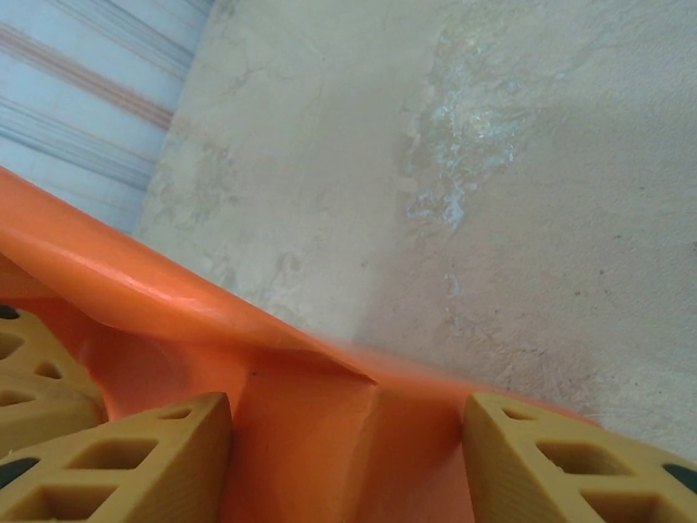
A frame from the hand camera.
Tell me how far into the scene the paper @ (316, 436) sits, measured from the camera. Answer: Approx. 78 mm.
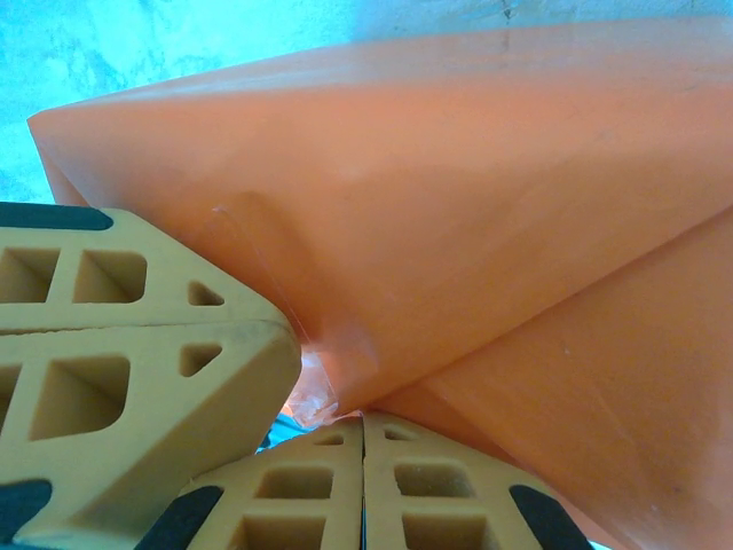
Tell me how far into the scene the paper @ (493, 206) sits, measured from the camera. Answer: Approx. 54 mm.
